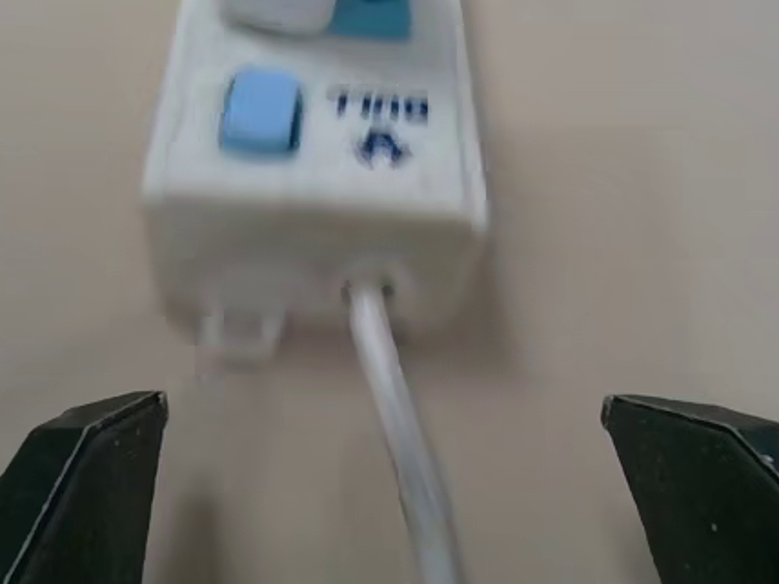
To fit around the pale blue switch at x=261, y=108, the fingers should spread 0.013 m.
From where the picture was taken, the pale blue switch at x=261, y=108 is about 0.120 m away.
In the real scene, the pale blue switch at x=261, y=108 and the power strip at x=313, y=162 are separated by 0.014 m, point to point.
